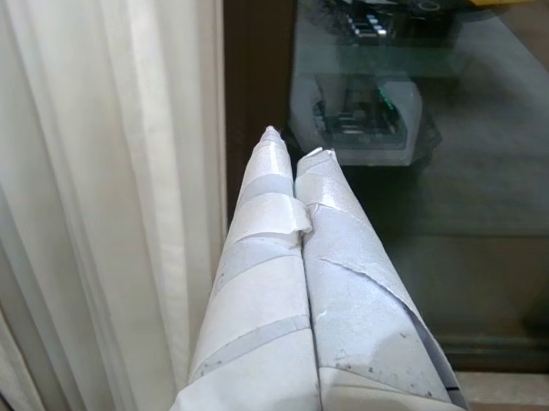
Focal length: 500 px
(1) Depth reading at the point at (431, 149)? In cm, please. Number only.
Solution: 91.0
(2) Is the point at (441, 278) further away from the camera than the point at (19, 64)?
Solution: Yes
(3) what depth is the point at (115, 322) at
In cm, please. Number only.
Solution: 79.7
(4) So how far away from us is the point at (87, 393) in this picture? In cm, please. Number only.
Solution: 96.1
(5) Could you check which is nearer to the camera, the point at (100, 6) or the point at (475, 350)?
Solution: point at (100, 6)
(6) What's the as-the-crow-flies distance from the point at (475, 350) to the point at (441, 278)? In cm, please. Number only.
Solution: 27.7
